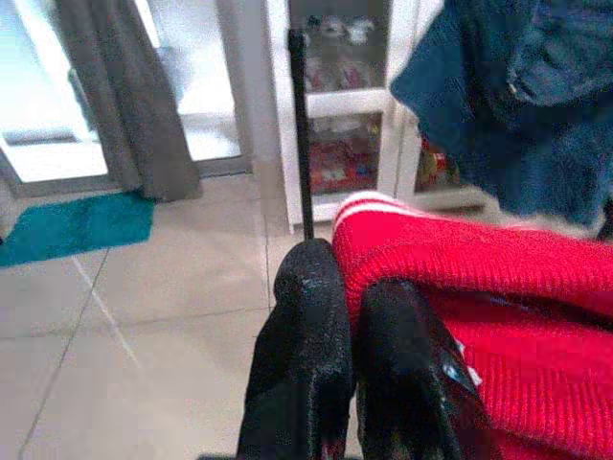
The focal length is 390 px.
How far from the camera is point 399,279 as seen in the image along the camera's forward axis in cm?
7.2

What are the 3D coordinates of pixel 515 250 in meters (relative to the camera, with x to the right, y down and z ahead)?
(0.040, 0.004, 0.076)

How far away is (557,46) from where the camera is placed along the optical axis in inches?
22.97

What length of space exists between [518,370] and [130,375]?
3.190ft

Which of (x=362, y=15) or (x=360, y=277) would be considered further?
(x=362, y=15)

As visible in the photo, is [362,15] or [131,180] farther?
[131,180]

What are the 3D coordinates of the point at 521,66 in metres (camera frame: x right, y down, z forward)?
(0.329, -0.253, 0.606)

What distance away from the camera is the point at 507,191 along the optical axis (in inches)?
29.15

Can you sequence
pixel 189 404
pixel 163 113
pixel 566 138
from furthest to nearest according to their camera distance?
pixel 163 113, pixel 189 404, pixel 566 138

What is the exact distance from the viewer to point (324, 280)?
0.228ft

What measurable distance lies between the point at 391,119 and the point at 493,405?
1.013m

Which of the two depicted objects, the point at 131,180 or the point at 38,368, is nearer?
the point at 38,368

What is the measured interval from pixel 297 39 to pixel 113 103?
2.457 ft

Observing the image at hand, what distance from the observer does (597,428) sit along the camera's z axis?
7.0 cm

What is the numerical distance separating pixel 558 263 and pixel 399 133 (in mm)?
1020

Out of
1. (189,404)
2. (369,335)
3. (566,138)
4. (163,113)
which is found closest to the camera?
(369,335)

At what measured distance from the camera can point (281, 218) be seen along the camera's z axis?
4.085 feet

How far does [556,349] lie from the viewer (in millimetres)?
81

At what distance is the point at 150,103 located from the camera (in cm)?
109.2

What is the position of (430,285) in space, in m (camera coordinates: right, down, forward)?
(0.024, 0.011, 0.077)

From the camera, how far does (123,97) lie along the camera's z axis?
1078mm

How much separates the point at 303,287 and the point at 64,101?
4.860 feet
